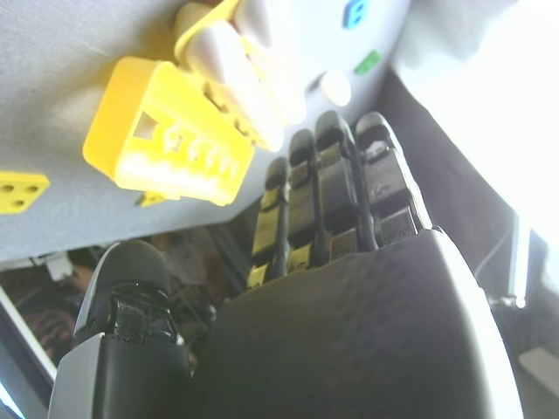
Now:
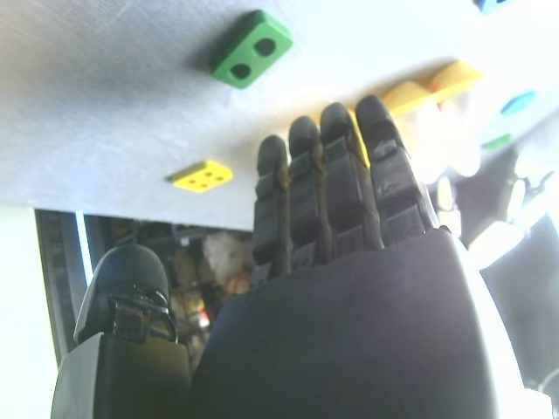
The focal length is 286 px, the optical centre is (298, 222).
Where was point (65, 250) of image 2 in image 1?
out of view
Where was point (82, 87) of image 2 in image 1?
out of view
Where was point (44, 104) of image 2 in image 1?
out of view
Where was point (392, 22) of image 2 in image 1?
out of view
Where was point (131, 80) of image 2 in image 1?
out of view
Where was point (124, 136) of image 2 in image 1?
out of view
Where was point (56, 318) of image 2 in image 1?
out of view
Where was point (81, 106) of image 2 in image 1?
out of view
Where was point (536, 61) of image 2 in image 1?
out of view
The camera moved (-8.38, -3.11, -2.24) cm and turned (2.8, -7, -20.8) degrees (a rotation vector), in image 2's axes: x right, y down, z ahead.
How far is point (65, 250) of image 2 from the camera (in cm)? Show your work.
In image 1: out of view, so can't triangulate
Estimated depth ~ 36.9 cm
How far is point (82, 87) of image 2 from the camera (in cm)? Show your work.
In image 1: out of view, so can't triangulate
Estimated depth ~ 13.4 cm
